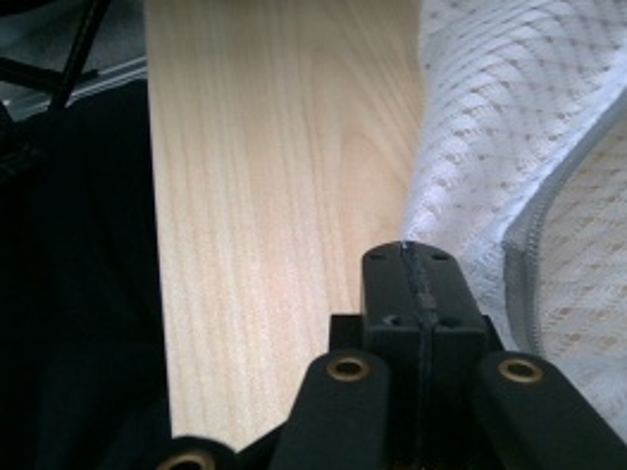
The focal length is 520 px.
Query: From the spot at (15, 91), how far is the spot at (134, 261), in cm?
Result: 123.4 cm.
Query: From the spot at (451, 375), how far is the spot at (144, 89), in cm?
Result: 33.9 cm.
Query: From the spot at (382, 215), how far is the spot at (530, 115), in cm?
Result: 4.9 cm.
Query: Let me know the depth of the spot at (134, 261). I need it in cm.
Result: 30.4 cm.
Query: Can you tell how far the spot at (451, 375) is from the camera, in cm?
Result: 7.5 cm.
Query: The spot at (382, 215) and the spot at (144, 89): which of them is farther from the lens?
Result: The spot at (144, 89).
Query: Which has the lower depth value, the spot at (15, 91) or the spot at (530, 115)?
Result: The spot at (530, 115).
